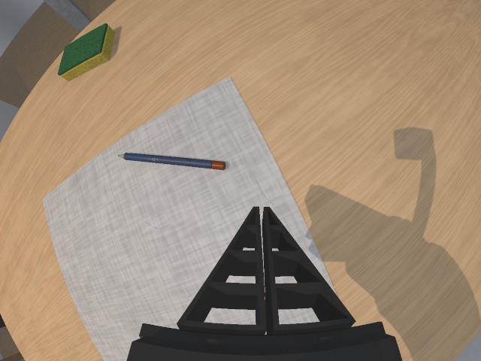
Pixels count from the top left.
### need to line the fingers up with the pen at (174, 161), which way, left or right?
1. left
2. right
1

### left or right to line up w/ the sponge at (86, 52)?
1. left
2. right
1

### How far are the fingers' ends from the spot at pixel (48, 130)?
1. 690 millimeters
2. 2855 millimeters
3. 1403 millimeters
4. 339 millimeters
4

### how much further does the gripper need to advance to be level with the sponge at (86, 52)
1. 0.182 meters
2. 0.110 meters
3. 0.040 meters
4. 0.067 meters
1

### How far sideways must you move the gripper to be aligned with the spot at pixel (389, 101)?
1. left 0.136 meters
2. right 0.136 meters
2

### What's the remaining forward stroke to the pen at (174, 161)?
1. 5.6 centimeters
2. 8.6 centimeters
2

